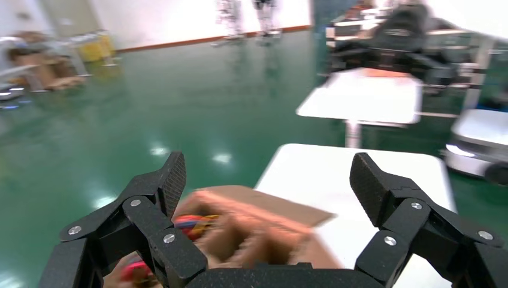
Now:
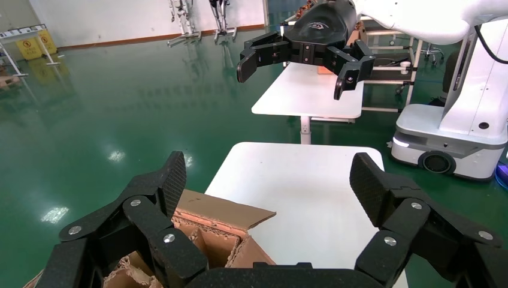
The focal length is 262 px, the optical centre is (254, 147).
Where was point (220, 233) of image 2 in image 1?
[283, 229]
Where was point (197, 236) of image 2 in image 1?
[263, 231]
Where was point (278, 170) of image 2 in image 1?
[326, 173]
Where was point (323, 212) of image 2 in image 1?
hidden
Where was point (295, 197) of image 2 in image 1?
[344, 200]
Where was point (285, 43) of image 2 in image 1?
[363, 47]
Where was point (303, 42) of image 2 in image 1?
[381, 49]
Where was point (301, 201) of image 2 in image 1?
[351, 205]
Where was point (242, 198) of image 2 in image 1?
[291, 199]
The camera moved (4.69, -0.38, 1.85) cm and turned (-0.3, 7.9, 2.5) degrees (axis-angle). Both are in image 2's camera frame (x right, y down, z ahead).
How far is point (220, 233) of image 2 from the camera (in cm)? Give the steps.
In image 1: (283, 229)
Lens distortion: small
Without the rotation = (283, 229) rotated by (0.3, -7.9, -2.5) degrees = (250, 226)
Shift in x = 250 − 220 = 30 px
Pixels from centre = 250 − 254 = -4 px
Depth = (focal length × move right − pixels from centre × move ahead) ÷ shift = (262 × 4.69 − (-4) × 1.85) ÷ 30 = (1228.78 − (-7.4)) ÷ 30 = 1236.18 ÷ 30 = 41.2 cm
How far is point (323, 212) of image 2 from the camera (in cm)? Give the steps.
In image 1: hidden, so can't triangulate
Depth ≈ 75.7 cm
